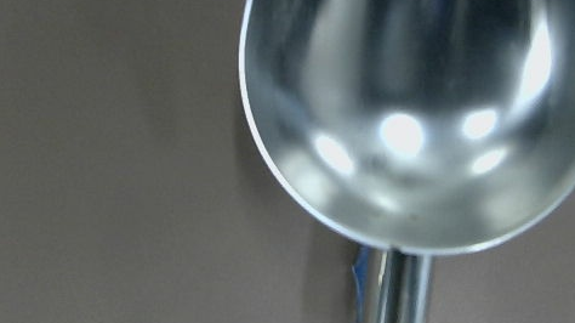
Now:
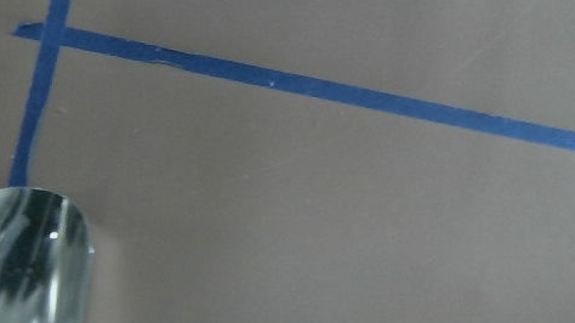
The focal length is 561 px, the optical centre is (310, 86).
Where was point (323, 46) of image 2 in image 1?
out of view
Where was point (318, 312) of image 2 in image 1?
out of view
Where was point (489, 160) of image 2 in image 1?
out of view
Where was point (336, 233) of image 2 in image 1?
out of view
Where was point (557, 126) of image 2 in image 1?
out of view
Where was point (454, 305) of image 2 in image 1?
out of view
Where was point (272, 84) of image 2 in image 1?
out of view
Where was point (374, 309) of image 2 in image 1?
out of view
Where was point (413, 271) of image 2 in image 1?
out of view
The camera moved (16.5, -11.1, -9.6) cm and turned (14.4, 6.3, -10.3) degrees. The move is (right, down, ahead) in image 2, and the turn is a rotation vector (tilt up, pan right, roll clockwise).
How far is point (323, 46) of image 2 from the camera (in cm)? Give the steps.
Same point in image 1: out of view, so can't triangulate
Estimated depth: about 29.6 cm
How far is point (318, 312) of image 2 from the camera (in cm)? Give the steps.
Same point in image 1: out of view, so can't triangulate
Estimated depth: about 29.6 cm
